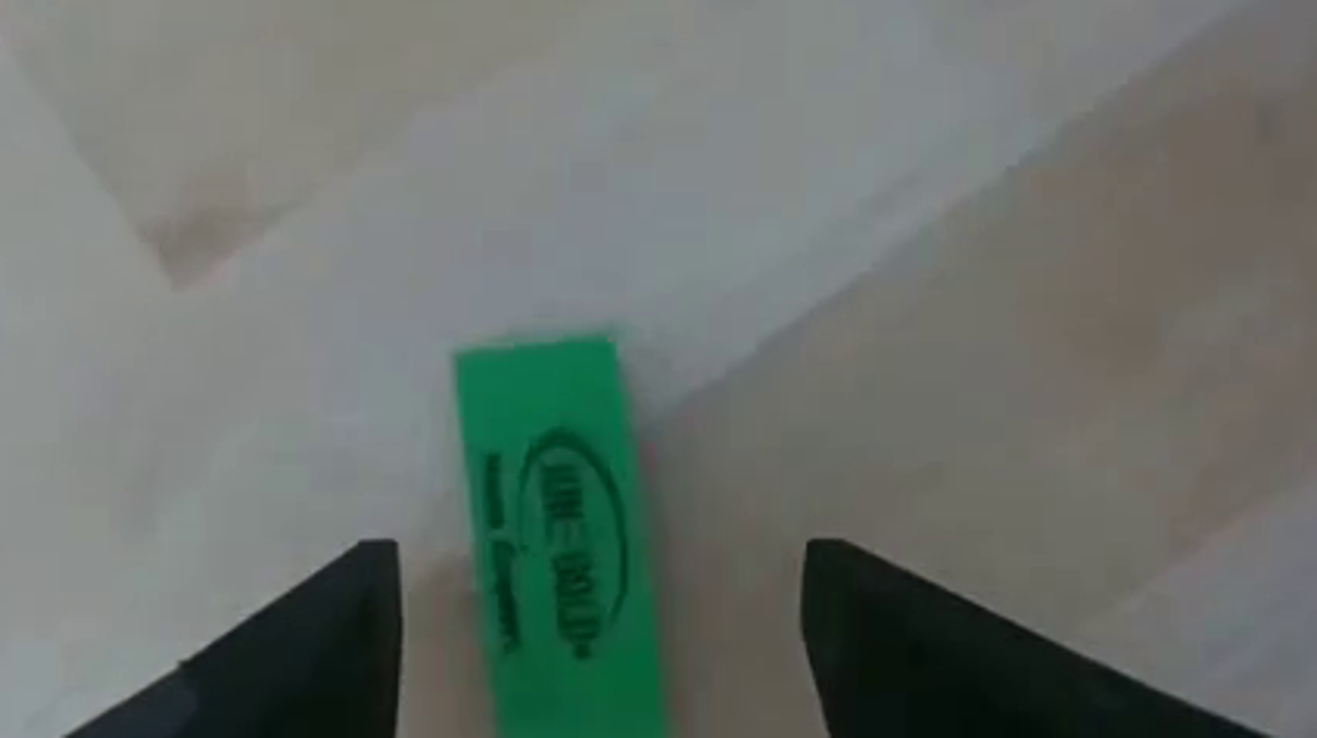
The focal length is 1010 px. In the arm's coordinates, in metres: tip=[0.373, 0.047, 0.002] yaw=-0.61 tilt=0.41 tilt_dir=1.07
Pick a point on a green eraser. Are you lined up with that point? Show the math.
Green eraser: pixel (546, 425)
Spot straight below the gripper: (606, 586)
Gap right in the image ≈ -0.008 m
Gap up in the image ≈ 0.018 m
Image right, in the arm's axes = (cos(yaw), sin(yaw)) = (cos(-0.61), sin(-0.61)) = (0.820, -0.573)
Image up, in the arm's axes = (-sin(yaw), cos(yaw)) = (0.573, 0.820)
Move = gap right × image right + gap up × image up = -0.008 × (0.820, -0.573) + 0.018 × (0.573, 0.820) = (0.004, 0.019) m
Goal = tip + move = (0.373, 0.047) + (0.004, 0.019) = (0.377, 0.066) m
Distance to move = √(0.004² + 0.019²) = 0.019 m
Lined up (within 0.02 m)? 0.019 < 0.02, so yes
